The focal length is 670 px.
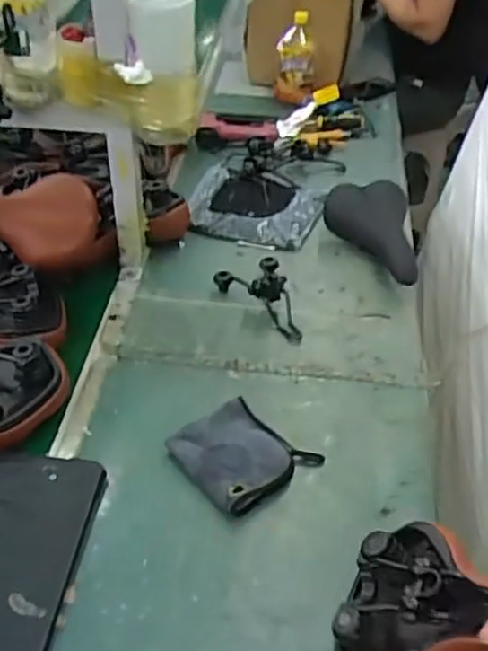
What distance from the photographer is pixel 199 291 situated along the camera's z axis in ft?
3.97

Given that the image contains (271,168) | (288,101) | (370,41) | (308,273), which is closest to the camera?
(308,273)

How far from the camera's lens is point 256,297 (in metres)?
1.17

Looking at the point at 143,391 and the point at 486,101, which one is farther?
the point at 486,101

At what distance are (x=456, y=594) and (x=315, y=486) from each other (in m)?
0.29

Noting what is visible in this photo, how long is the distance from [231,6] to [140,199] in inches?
67.08

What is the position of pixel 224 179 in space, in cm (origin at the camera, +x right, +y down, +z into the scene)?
(-4.2, -30.6, 145.1)

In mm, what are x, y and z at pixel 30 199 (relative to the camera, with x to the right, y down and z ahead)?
(-368, -214, 1157)

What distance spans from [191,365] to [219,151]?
2.286ft

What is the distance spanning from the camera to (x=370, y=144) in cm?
164.7

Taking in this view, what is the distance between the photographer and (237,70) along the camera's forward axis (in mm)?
1907

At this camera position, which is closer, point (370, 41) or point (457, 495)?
point (457, 495)

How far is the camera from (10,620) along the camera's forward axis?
724 mm

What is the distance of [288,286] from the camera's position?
48.05 inches

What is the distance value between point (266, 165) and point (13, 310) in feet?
2.25

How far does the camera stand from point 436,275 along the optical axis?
63.79 inches

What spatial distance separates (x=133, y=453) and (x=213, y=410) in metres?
0.14

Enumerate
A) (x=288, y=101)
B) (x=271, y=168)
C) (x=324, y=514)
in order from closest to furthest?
(x=324, y=514) → (x=271, y=168) → (x=288, y=101)

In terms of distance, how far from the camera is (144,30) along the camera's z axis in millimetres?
1050

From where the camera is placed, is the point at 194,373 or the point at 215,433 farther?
the point at 194,373

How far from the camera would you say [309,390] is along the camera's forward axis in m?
1.02

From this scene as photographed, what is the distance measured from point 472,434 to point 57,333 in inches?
30.12

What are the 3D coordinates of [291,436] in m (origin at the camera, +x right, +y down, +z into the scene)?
(0.067, 0.161, 0.949)
